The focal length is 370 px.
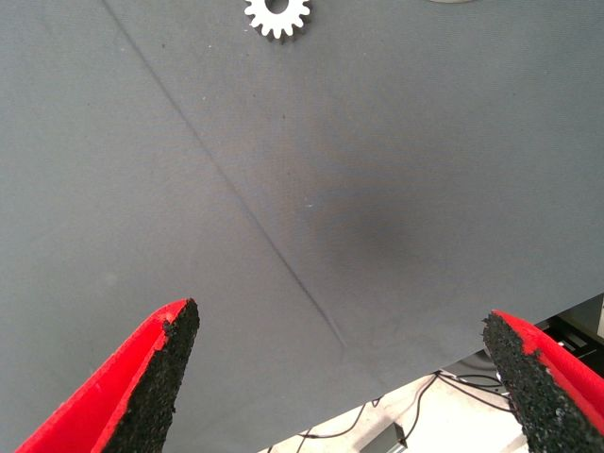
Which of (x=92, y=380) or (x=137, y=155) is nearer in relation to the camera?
(x=92, y=380)

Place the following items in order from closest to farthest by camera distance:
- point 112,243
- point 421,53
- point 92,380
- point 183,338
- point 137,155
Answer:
1. point 92,380
2. point 183,338
3. point 421,53
4. point 137,155
5. point 112,243

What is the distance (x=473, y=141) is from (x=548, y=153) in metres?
0.057

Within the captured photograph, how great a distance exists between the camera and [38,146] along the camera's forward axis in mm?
274

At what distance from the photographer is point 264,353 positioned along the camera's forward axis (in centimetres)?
32.4

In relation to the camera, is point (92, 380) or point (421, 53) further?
point (421, 53)

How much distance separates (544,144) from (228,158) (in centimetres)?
23.2

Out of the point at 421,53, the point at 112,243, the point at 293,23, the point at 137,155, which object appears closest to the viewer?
the point at 293,23

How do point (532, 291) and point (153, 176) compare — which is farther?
point (532, 291)

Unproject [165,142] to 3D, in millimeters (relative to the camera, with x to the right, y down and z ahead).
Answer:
(-106, -65, 271)

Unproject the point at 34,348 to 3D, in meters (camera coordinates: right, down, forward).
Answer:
(-0.249, 0.108, 0.330)

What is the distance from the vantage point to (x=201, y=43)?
0.251 m

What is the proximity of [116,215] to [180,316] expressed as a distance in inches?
9.39

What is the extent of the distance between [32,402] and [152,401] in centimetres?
38.6

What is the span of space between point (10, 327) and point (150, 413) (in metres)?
0.348

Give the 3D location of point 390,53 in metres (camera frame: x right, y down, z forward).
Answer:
(0.056, -0.122, 0.250)

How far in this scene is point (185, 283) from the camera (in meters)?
0.306

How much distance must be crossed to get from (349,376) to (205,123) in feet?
0.805

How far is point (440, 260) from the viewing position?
0.966ft

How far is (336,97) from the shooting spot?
260 millimetres

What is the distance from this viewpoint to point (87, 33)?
0.250 m

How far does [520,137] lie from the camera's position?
26.4cm

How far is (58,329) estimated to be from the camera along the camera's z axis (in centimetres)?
32.3
